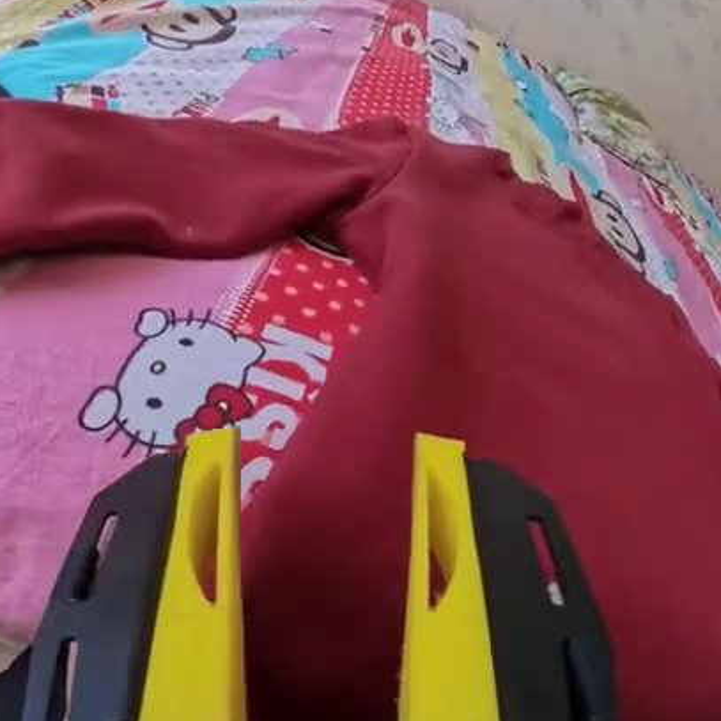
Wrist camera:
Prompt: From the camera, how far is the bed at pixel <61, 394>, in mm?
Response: I'd estimate 212 millimetres.

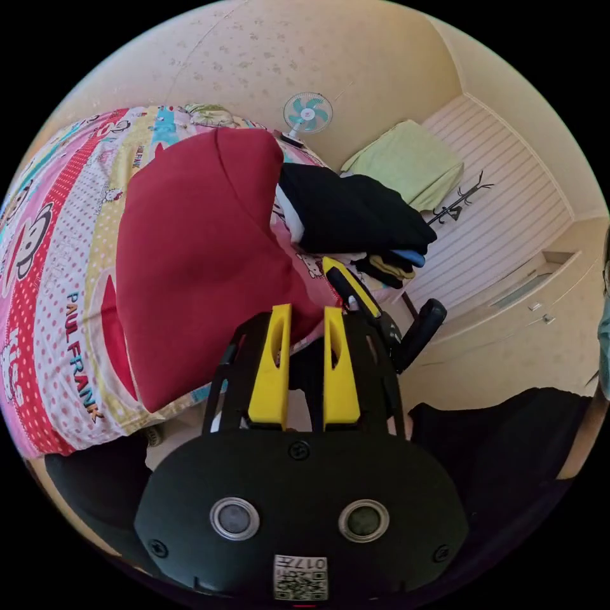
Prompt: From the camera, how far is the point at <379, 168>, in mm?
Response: I'd estimate 1632 millimetres.

